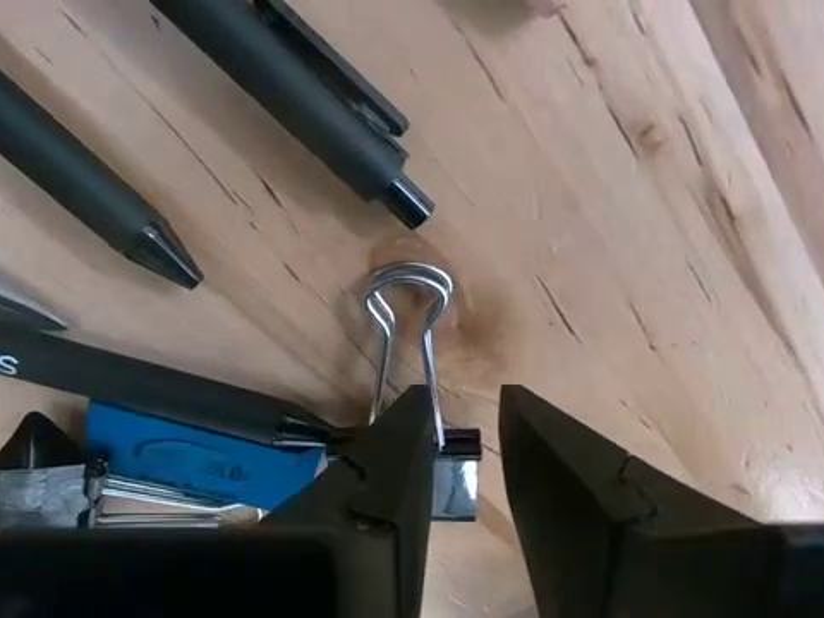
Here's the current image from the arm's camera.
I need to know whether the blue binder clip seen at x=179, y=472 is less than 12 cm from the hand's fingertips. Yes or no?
Yes.
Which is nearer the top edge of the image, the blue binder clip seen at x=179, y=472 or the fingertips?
The fingertips.
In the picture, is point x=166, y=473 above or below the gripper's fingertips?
Below.
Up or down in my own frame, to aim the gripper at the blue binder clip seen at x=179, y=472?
Down.
